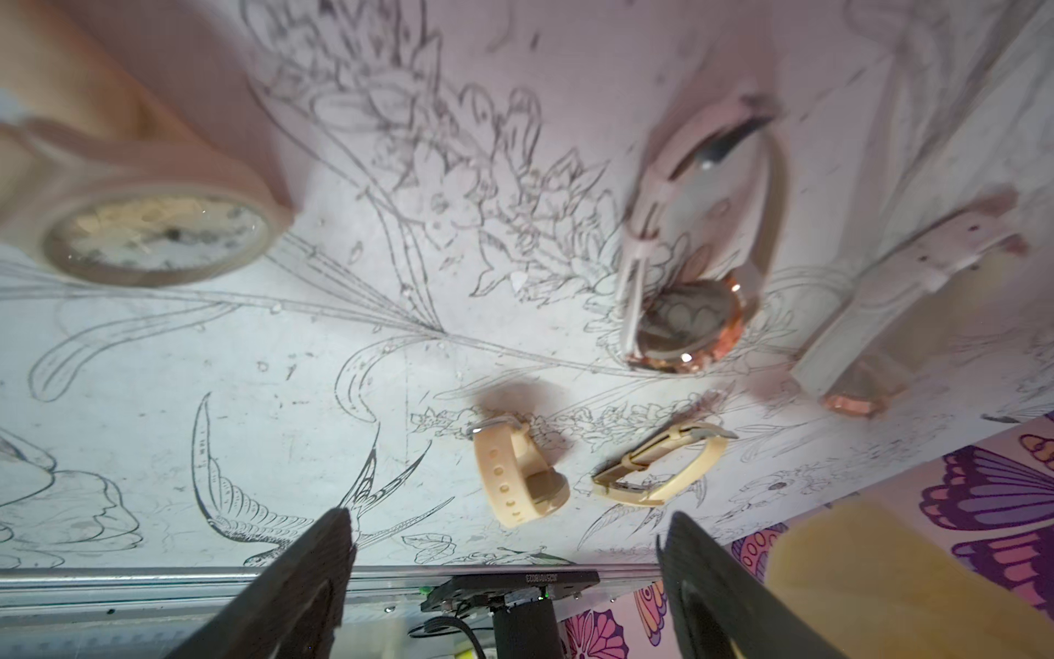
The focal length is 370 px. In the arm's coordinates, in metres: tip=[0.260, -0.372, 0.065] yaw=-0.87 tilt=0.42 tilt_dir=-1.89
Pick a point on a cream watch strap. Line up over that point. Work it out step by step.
Cream watch strap: pixel (525, 488)
Going straight down, the gripper lands at: (476, 367)
Gap right in the image ≈ 0.009 m
Gap up in the image ≈ -0.025 m
Image right, in the arm's axes = (cos(yaw), sin(yaw)) = (cos(-0.87), sin(-0.87)) = (0.645, -0.764)
Image up, in the arm's axes = (-sin(yaw), cos(yaw)) = (0.764, 0.645)
Move = gap right · image right + gap up · image up = 0.009 · (0.645, -0.764) + (-0.025) · (0.764, 0.645) = (-0.013, -0.023) m
New position = tip + move = (0.260, -0.372) + (-0.013, -0.023) = (0.247, -0.395) m
Distance to move = √((-0.013)² + (-0.023)²) = 0.026 m
Lined up before moving (within 0.02 m)? 0.026 ≥ 0.02, so no
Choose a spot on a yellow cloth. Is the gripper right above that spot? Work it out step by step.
Yellow cloth: pixel (862, 577)
Going straight down, the gripper lands at: (476, 367)
Gap right in the image ≈ 0.126 m
Gap up in the image ≈ -0.055 m
Image right, in the arm's axes = (cos(yaw), sin(yaw)) = (cos(-0.87), sin(-0.87)) = (0.645, -0.764)
Image up, in the arm's axes = (-sin(yaw), cos(yaw)) = (0.764, 0.645)
Move = gap right · image right + gap up · image up = 0.126 · (0.645, -0.764) + (-0.055) · (0.764, 0.645) = (0.039, -0.132) m
New position = tip + move = (0.260, -0.372) + (0.039, -0.132) = (0.299, -0.504) m
Distance to move = √(0.039² + (-0.132)²) = 0.138 m
Lined up (within 0.02 m)? 0.138 ≥ 0.02, so no
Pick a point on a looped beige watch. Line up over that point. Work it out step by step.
Looped beige watch: pixel (678, 435)
Going straight down, the gripper lands at: (476, 367)
Gap right in the image ≈ 0.093 m
Gap up in the image ≈ -0.064 m
Image right, in the arm's axes = (cos(yaw), sin(yaw)) = (cos(-0.87), sin(-0.87)) = (0.645, -0.764)
Image up, in the arm's axes = (-sin(yaw), cos(yaw)) = (0.764, 0.645)
Move = gap right · image right + gap up · image up = 0.093 · (0.645, -0.764) + (-0.064) · (0.764, 0.645) = (0.011, -0.112) m
New position = tip + move = (0.260, -0.372) + (0.011, -0.112) = (0.271, -0.484) m
Distance to move = √(0.011² + (-0.112)²) = 0.113 m
Lined up before moving (within 0.02 m)? 0.113 ≥ 0.02, so no
